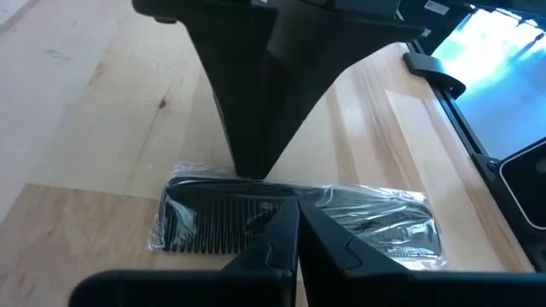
- Are the camera and pixel 293,217 separated by more than 10 centimetres?
- No.
- Tell me if pixel 283,220 is beyond 20 centimetres from the camera.
- No.
- I'm wondering how far pixel 283,220 is from pixel 279,277. Spell it out.
- Five centimetres.
- Roughly how far is pixel 223,259 from pixel 282,205 in the actual scene? Spell it out.
- Four centimetres.
- Could you work out the distance between pixel 293,217 and pixel 372,275? Spell it out.
- Four centimetres.
